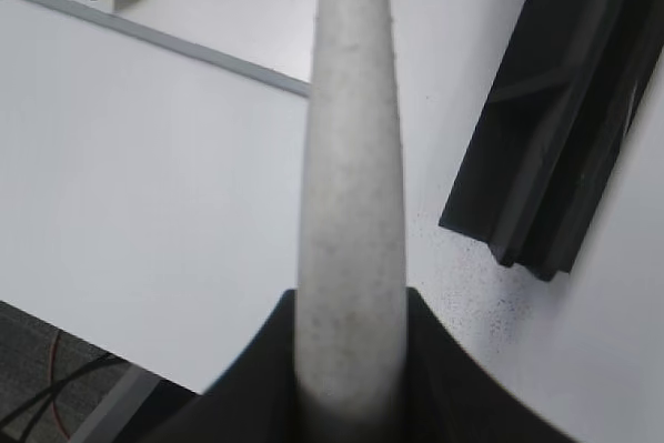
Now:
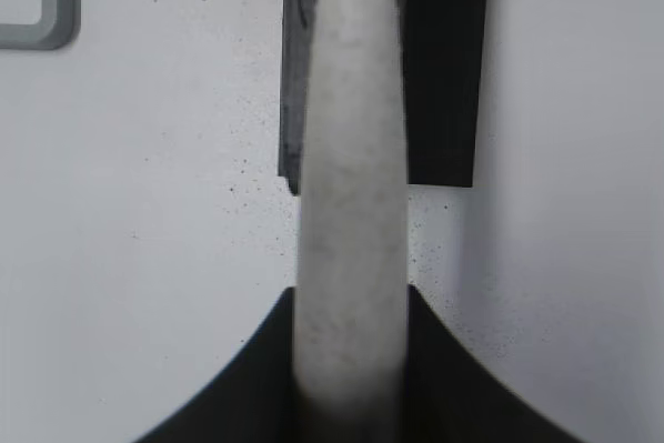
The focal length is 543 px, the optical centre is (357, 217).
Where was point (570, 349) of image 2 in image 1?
[606, 406]
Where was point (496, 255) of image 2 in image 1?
[573, 327]
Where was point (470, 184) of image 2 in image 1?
[569, 273]
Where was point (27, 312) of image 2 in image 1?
[241, 265]
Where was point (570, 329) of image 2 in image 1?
[610, 393]
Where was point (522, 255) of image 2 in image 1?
[591, 332]
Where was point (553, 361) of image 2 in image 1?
[592, 411]
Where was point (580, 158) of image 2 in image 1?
[652, 278]
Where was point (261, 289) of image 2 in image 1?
hidden
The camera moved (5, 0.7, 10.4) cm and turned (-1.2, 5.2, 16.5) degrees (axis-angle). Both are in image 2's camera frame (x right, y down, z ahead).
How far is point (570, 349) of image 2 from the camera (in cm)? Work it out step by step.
Match in image 1: (606, 406)
Lens distortion: small
With the camera's turn undone = (606, 406) rotated by (1.2, -5.2, -16.5) degrees = (587, 318)
Shift in y = 318 - 349 = -31 px
Pixels from centre = 318 - 217 = 101 px
Depth = (focal length * move down - pixels from centre * move ahead) / shift = (543 * 0.7 - 101 * 10.4) / (-31) = (380.1 - 1050.4) / (-31) = -670.3 / (-31) = 21.6 cm
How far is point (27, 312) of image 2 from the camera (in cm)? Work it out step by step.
Match in image 1: (241, 265)
Lens distortion: small
With the camera's turn undone = (241, 265) rotated by (1.2, -5.2, -16.5) degrees = (207, 293)
Shift in x = 207 - 27 = 180 px
Pixels from centre = 207 - 357 = -150 px
Depth = (focal length * move right - pixels from centre * move ahead) / shift = (543 * 5 - (-150) * 10.4) / 180 = (2715 - (-1560)) / 180 = 4275 / 180 = 23.8 cm
